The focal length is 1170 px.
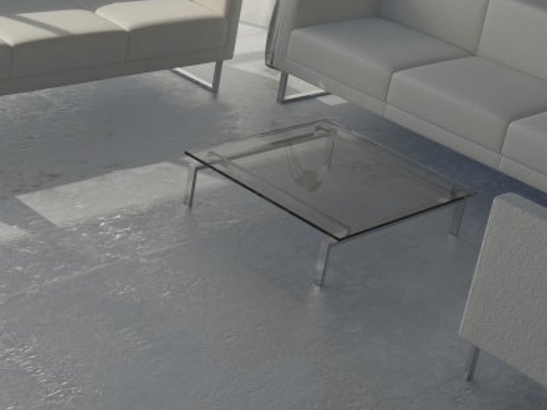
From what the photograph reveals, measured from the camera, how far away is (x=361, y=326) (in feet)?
11.9

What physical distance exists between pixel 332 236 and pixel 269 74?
2.06m

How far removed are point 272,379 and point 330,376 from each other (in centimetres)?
17

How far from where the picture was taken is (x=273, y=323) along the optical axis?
354 cm

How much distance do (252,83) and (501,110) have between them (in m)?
1.36

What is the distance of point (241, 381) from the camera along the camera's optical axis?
323 centimetres

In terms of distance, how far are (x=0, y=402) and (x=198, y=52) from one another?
244 centimetres

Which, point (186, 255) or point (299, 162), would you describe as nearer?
point (186, 255)

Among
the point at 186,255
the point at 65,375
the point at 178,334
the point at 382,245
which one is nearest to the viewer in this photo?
the point at 65,375

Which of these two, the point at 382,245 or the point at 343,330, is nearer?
the point at 343,330

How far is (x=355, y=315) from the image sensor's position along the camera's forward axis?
3.67m

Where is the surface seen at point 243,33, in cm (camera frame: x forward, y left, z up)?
(617, 16, 91)

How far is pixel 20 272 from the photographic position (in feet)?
11.6

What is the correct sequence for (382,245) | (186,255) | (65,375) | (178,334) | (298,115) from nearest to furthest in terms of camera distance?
(65,375) → (178,334) → (186,255) → (382,245) → (298,115)

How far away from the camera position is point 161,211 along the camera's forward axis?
4083mm

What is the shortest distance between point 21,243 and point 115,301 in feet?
1.40

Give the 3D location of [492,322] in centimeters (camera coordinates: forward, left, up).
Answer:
(325, -59, -32)

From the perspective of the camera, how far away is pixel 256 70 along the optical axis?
18.5 feet

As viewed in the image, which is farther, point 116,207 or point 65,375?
point 116,207

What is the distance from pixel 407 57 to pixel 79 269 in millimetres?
1955

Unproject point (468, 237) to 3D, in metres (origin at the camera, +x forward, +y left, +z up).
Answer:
(4.33, -0.71, -0.12)

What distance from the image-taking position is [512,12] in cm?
503

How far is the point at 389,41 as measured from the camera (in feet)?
16.8
